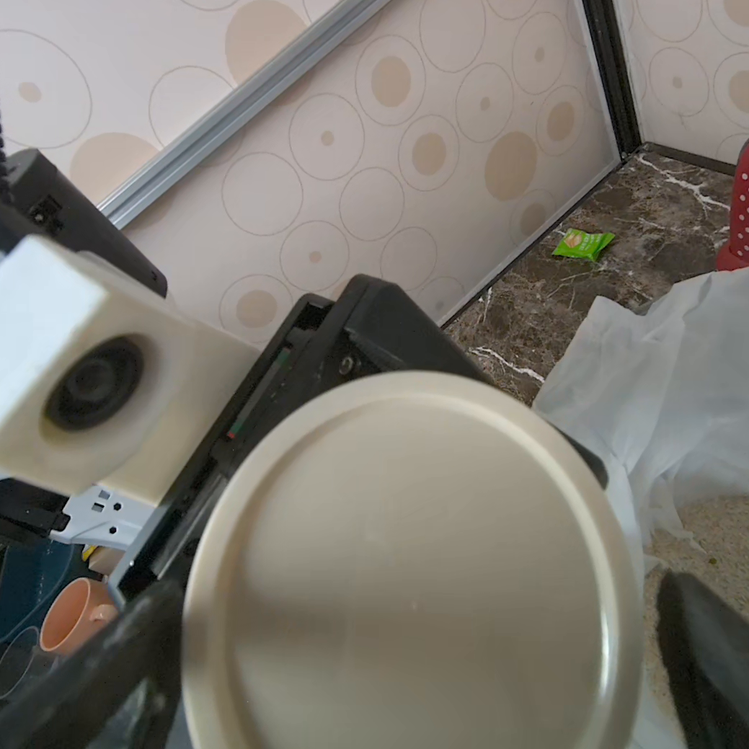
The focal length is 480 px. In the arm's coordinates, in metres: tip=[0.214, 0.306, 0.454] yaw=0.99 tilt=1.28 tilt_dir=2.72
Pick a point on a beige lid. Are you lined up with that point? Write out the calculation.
Beige lid: pixel (413, 616)
Going straight down, the gripper lands at: (426, 604)
Offset right in the image ≈ 0.000 m
Offset up in the image ≈ -0.004 m
Image right, in the arm's axes = (cos(yaw), sin(yaw)) = (cos(0.99), sin(0.99)) = (0.549, 0.836)
Image up, in the arm's axes = (-sin(yaw), cos(yaw)) = (-0.836, 0.549)
Move = offset right × image right + offset up × image up = 0.000 × (0.549, 0.836) + (-0.004) × (-0.836, 0.549) = (0.003, -0.002) m
Target = tip + move = (0.214, 0.306) + (0.003, -0.002) = (0.217, 0.304) m
Distance to move = √(0.003² + (-0.002)²) = 0.004 m
Lined up (within 0.02 m)? 0.004 < 0.02, so yes
